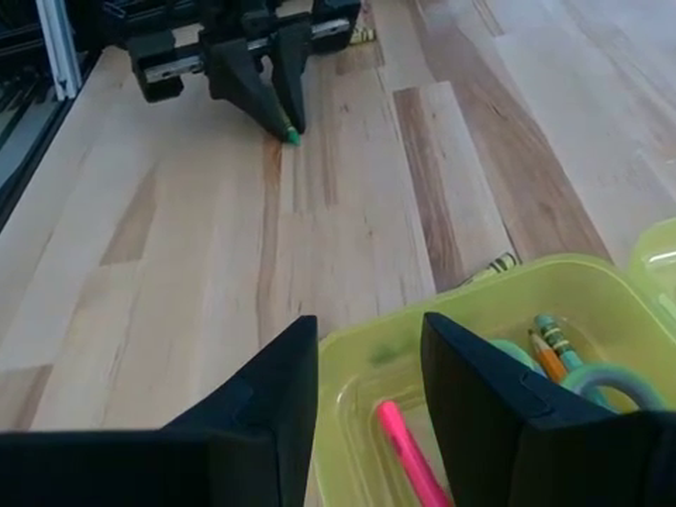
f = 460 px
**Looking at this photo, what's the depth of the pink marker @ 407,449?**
18.1 centimetres

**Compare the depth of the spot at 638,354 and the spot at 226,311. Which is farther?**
The spot at 226,311

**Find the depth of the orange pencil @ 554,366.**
19.2 centimetres

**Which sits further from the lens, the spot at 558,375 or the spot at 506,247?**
The spot at 506,247

